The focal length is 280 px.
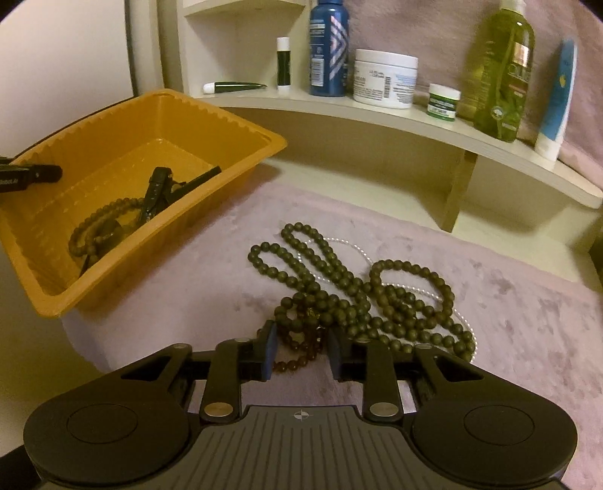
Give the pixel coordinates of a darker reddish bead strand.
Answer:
(300, 347)

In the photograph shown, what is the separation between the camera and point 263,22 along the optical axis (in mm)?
292

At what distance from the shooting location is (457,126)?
0.715 ft

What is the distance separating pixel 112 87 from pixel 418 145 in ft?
1.758

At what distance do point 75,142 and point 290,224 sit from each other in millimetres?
274

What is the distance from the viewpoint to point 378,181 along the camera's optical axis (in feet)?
1.114

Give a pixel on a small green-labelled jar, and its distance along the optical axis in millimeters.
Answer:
(444, 103), 219 millimeters

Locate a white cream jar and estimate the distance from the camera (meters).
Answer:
[384,78], 0.222 meters

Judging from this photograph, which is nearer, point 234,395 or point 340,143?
point 234,395

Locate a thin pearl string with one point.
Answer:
(358, 248)

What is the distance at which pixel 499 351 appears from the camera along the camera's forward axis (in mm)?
156

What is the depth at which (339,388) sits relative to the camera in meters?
0.148

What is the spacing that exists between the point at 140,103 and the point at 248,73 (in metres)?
0.167

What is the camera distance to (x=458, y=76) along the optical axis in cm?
22.1

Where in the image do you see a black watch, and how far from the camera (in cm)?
(156, 191), 22.9 cm

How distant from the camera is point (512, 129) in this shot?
0.193 m

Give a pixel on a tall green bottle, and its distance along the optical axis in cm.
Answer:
(501,71), 16.5 cm

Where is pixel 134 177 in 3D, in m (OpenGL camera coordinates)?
(-0.197, 0.099, -0.293)

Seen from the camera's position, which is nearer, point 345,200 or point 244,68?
point 345,200

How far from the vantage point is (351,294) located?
19.2 centimetres

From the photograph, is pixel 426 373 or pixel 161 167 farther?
pixel 161 167

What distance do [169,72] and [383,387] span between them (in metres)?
0.584

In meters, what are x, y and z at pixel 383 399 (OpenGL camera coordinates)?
(0.021, -0.033, -0.060)
